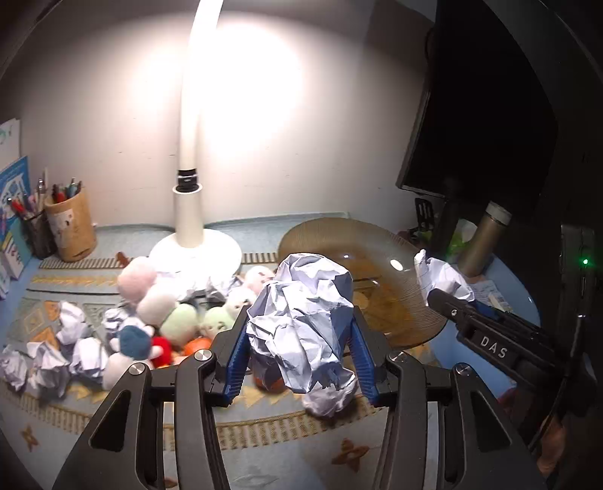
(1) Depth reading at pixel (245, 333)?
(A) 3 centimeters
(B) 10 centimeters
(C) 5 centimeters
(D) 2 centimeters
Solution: B
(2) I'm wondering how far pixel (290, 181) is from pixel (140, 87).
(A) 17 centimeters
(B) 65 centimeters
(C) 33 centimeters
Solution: C
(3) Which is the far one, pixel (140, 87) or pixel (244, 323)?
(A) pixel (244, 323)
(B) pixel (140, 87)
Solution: B
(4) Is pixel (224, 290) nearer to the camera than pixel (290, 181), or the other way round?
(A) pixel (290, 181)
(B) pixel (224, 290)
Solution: B
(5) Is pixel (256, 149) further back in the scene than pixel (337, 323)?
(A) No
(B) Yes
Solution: B
